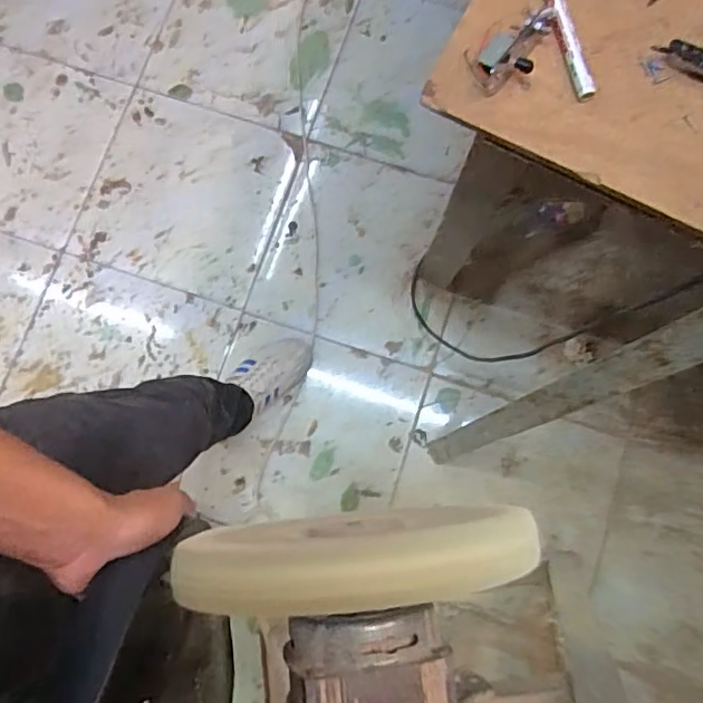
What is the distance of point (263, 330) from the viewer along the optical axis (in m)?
1.25

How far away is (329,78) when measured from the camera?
50.75 inches

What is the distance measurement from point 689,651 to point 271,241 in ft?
3.55

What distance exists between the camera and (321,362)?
1.24 meters

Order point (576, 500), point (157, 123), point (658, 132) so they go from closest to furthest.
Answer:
1. point (658, 132)
2. point (576, 500)
3. point (157, 123)

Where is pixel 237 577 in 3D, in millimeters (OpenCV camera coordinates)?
(-68, 133, 377)

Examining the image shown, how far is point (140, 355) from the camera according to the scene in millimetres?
1261

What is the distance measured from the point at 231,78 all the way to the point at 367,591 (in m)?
1.23

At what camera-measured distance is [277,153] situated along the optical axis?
1.29 meters

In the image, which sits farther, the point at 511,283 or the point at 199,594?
the point at 511,283

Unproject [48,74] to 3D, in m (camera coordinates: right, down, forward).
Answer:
(-0.649, -0.595, 1.307)

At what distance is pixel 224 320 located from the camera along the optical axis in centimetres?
125.3

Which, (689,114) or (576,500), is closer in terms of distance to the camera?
(689,114)

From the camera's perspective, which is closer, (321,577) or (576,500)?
(321,577)

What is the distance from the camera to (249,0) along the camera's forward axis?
1.33 m

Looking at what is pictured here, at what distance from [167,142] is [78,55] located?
0.909 feet

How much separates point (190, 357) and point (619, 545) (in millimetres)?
899

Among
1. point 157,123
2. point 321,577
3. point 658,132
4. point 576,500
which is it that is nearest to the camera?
point 321,577

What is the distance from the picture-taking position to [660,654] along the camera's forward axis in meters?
1.13

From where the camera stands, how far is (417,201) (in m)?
1.27

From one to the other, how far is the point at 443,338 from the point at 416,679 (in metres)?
0.83

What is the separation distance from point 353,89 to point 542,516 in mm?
934

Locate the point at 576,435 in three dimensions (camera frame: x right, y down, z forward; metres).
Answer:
(0.435, 0.161, 1.208)
